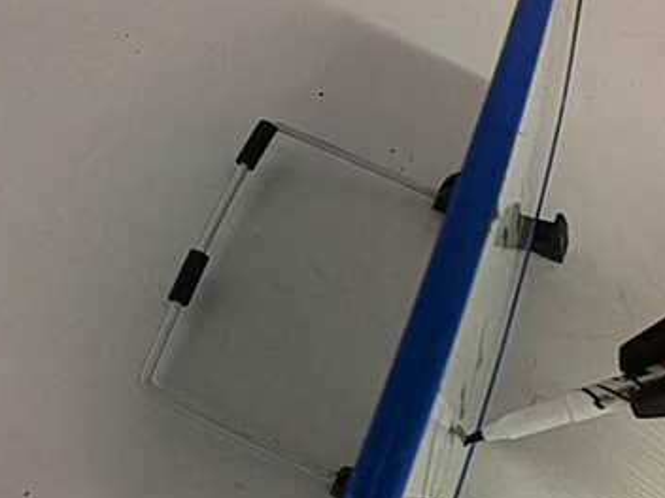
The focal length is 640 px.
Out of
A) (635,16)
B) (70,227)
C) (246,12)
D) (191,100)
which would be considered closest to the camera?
(70,227)

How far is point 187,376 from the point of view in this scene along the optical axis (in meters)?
0.291

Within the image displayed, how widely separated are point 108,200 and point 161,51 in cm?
11.1

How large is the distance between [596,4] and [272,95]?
259mm

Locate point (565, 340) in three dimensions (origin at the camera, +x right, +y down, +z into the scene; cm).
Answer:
(11.9, 4.5, 31.1)

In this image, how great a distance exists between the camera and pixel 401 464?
0.213 ft

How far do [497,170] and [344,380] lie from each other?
0.738 feet

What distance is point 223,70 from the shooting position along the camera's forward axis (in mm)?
377

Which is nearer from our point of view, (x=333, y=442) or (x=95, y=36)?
(x=333, y=442)

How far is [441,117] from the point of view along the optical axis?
1.214ft

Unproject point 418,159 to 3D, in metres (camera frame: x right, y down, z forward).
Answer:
(0.048, -0.050, 0.355)

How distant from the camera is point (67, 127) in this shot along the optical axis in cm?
35.4

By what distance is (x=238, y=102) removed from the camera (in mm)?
366

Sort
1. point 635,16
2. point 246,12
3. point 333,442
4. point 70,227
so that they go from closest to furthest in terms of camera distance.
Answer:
point 333,442, point 70,227, point 246,12, point 635,16

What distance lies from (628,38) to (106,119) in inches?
14.19

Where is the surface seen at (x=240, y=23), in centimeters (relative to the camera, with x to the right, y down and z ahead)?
(-5.9, -14.6, 39.8)

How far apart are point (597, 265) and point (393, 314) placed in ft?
0.392

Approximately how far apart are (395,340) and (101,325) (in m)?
0.144

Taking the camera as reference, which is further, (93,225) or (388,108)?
(388,108)

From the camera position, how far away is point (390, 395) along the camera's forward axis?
0.223ft

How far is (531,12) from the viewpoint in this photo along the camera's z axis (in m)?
0.100

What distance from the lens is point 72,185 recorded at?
0.335 m

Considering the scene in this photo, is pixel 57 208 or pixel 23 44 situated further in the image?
pixel 23 44
